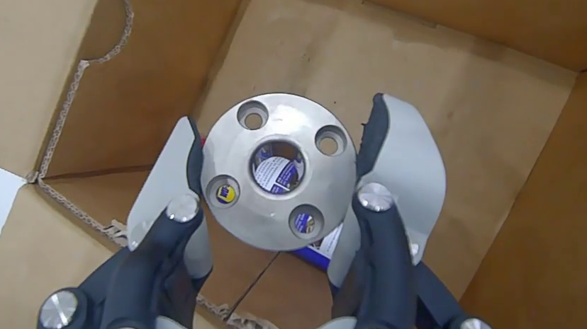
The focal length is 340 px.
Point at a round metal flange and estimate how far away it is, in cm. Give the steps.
Pixel: (285, 139)
Edge pixels: (278, 93), (278, 250)
Apparent span = 250 - 93 = 157 px
True span ≈ 5.4 cm
Depth = focal length · true span / apparent span = 340 · 5.4 / 157 = 11.7 cm
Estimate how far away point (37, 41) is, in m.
0.202
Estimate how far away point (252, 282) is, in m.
0.205
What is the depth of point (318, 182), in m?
0.106
